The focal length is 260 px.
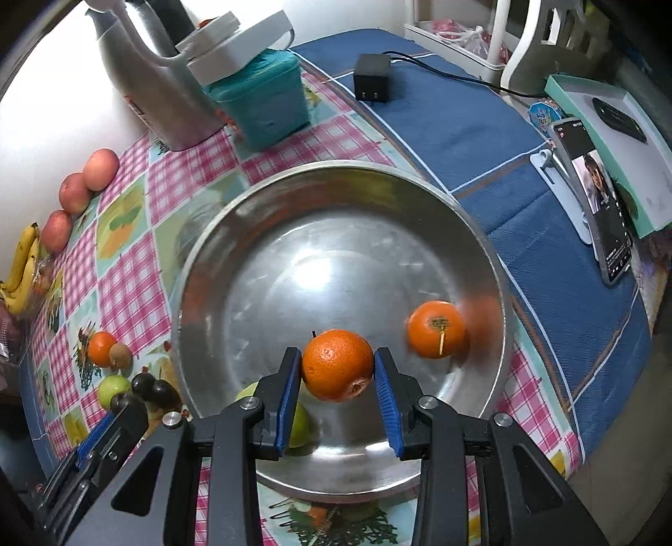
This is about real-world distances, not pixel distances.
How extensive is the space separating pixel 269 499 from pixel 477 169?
0.340 meters

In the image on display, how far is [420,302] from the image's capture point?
17.6 centimetres

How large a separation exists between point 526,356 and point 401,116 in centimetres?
25.4

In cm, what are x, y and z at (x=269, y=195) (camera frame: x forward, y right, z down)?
(18.3, -5.0, -7.2)

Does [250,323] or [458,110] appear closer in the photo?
[250,323]

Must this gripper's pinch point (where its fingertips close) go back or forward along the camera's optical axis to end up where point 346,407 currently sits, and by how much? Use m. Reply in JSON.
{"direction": "forward", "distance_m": 0.037}

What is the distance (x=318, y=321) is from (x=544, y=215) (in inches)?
9.03

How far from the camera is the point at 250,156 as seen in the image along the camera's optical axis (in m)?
0.233

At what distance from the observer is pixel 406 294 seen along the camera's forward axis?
0.179 m

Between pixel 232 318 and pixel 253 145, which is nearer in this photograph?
pixel 232 318

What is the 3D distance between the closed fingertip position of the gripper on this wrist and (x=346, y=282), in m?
0.072

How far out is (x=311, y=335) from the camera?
0.182m

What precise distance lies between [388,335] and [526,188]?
19.7 cm

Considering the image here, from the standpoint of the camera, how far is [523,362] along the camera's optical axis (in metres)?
0.151

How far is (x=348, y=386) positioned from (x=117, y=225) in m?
0.350

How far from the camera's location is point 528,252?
0.564 feet

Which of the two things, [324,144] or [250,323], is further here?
[324,144]

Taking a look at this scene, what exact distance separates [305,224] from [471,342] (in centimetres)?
15.3

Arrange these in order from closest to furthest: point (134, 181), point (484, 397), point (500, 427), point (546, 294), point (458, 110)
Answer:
1. point (500, 427)
2. point (484, 397)
3. point (546, 294)
4. point (458, 110)
5. point (134, 181)

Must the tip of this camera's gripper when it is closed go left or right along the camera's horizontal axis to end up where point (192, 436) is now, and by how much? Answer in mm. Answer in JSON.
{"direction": "left", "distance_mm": 48}

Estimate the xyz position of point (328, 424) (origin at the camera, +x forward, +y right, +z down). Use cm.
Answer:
(16.5, -0.5, 9.6)

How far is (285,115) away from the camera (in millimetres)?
203

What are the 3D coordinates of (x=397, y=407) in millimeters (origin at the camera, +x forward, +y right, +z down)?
(78, 21, 40)

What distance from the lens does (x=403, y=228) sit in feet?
0.607

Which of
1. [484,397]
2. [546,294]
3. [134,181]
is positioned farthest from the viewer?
[134,181]

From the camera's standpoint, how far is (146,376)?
17.9cm

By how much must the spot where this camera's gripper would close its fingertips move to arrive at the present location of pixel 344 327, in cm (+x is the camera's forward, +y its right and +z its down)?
(5.1, 0.5, -0.9)
